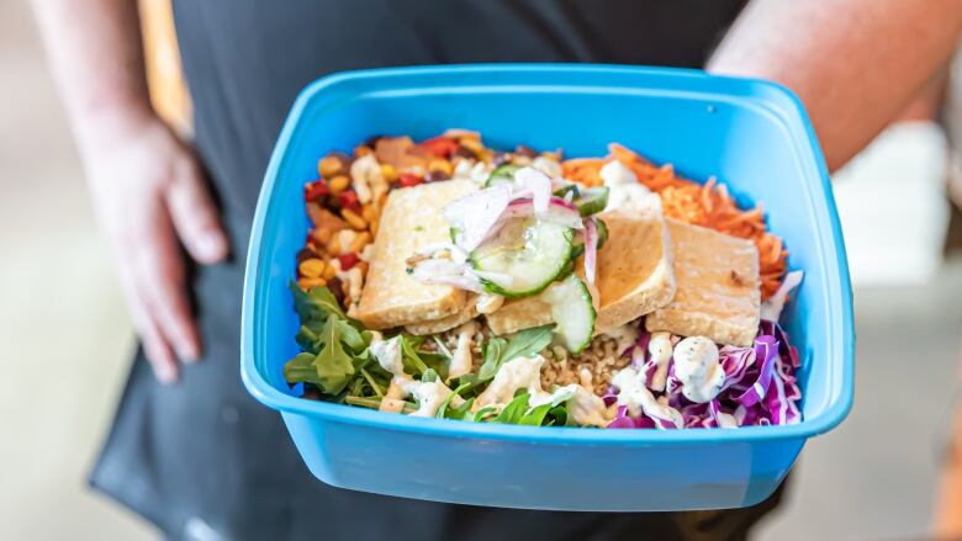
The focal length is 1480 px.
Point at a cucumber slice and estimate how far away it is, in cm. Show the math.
Pixel: (524, 255)
Edges: (475, 269), (572, 237)
Size in the image = √((572 - 475)² + (269 - 237)²) = 102 px
Physical size ≈ 3.6 cm
Depth = focal length × physical size / size in the image = 1480 × 3.6 / 102 = 52.2 cm
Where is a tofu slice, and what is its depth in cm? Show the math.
Pixel: (616, 272)
Edges: (495, 332), (667, 238)
Size in the image = √((667 - 495)² + (332 - 238)²) = 196 px
Physical size ≈ 7.0 cm
Depth = focal length × physical size / size in the image = 1480 × 7.0 / 196 = 52.9 cm
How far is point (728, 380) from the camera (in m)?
0.512
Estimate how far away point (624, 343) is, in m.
0.533
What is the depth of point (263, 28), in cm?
65.9
